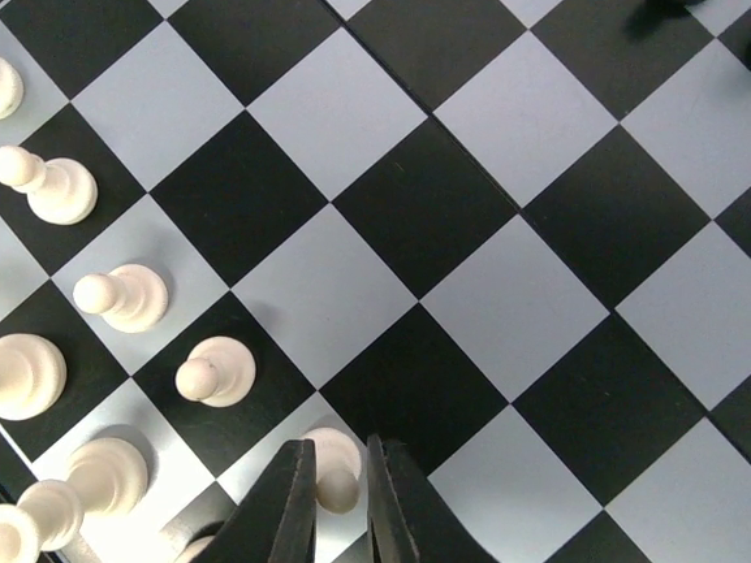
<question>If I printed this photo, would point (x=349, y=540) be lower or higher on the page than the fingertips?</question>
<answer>In the photo, point (x=349, y=540) appears lower than the fingertips.</answer>
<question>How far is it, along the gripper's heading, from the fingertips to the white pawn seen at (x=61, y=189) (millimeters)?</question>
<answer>41 millimeters or so.</answer>
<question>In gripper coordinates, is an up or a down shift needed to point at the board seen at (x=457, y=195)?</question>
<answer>For pointing at the board seen at (x=457, y=195), the required vertical shift in gripper coordinates is up.</answer>
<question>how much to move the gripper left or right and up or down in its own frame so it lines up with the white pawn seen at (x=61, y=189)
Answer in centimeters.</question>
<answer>The in-plane displacement from the gripper axis to the white pawn seen at (x=61, y=189) amounts to 6.4 centimeters to the left and 4.3 centimeters up.</answer>
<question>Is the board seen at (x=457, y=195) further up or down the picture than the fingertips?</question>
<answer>In the picture, the board seen at (x=457, y=195) appears further up.</answer>
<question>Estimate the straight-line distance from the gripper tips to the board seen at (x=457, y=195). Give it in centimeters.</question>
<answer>My estimate: 6.8 centimeters.</answer>
